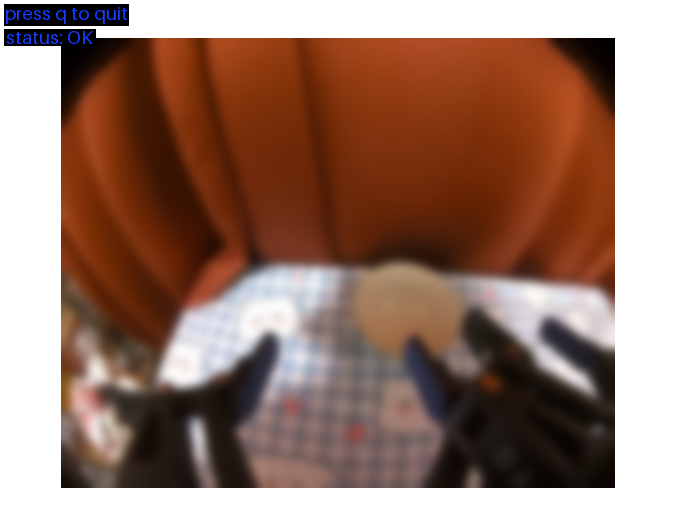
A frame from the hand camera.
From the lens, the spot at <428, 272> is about 25 cm away.
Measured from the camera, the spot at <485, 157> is 17 cm away.
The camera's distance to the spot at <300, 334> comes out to 27 cm.
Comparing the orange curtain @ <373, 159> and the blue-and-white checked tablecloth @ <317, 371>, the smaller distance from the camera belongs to the orange curtain.
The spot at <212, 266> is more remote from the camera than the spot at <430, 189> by 8 cm.
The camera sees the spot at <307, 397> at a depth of 22 cm.
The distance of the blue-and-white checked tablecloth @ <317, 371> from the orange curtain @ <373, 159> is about 25 cm.
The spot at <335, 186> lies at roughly 23 cm from the camera.
